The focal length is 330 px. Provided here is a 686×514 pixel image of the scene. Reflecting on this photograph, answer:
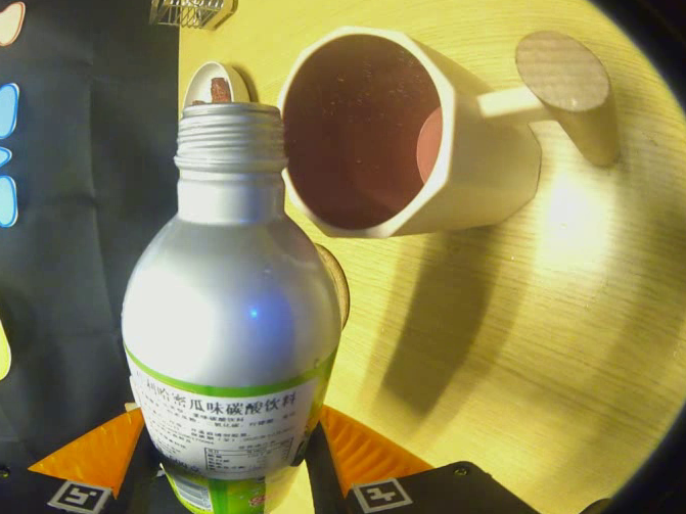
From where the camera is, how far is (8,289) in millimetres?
414

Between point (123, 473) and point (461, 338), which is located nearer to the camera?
point (123, 473)

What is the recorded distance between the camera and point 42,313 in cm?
46.7

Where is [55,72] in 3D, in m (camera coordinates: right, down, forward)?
(-0.546, -0.487, 0.406)

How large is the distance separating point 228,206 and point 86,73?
0.761 meters

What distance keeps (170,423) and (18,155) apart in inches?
28.48

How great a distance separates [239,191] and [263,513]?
6.43 inches

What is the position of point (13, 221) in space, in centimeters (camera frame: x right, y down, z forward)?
(-62.3, -9.9, 41.4)

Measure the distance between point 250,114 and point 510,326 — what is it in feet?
0.676

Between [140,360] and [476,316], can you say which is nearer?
[140,360]

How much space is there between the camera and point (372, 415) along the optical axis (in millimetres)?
286

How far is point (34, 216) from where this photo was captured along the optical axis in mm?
444

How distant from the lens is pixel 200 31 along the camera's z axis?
16.74 inches

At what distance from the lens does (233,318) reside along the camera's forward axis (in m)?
0.069

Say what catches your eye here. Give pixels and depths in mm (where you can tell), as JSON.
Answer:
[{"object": "round brownish disc", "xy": [561, 71]}, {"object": "wooden table", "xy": [551, 324]}, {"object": "small wire-mesh holder", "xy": [193, 2]}, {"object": "silver bottle", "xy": [229, 304], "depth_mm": 69}, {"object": "white cup", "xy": [469, 181]}]

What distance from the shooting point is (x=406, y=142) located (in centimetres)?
20.1

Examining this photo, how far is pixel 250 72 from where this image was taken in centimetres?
34.7
